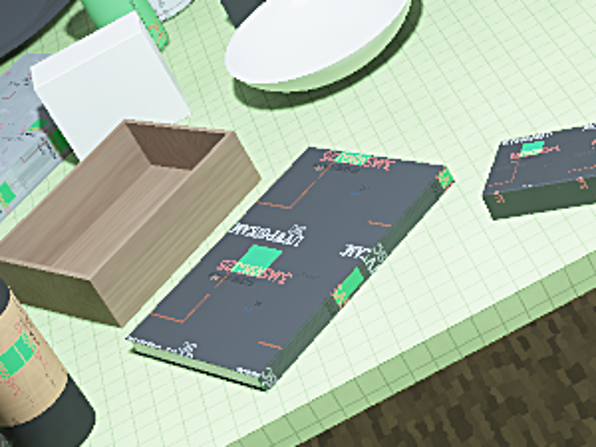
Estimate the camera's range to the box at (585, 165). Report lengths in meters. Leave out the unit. 1.19
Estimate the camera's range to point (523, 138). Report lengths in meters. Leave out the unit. 1.25
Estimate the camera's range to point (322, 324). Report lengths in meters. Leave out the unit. 1.22
